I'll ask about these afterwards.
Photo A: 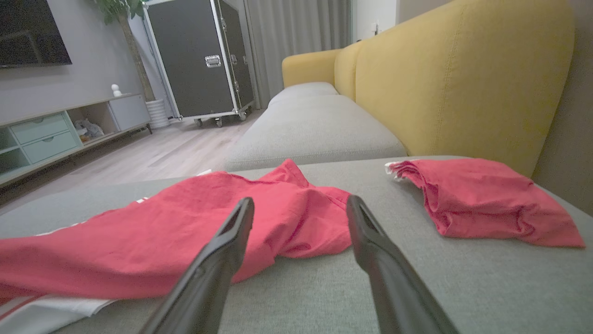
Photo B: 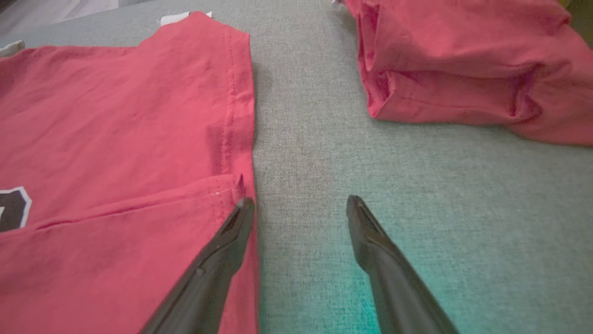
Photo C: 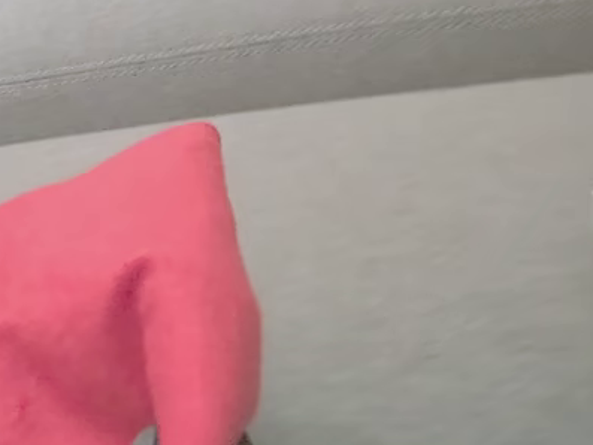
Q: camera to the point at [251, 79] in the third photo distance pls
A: roughly 47.4 centimeters
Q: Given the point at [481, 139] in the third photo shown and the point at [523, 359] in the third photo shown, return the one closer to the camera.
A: the point at [523, 359] in the third photo shown
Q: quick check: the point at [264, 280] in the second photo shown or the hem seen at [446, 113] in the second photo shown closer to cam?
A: the point at [264, 280] in the second photo shown
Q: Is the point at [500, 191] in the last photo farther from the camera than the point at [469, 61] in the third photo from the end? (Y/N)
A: N
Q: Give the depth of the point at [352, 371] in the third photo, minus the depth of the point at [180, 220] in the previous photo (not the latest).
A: 8.9 centimeters
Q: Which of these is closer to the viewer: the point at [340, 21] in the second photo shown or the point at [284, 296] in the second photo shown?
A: the point at [284, 296] in the second photo shown
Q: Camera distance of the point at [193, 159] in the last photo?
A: roughly 13.8 centimeters
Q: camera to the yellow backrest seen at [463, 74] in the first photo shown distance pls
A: roughly 48.1 centimeters
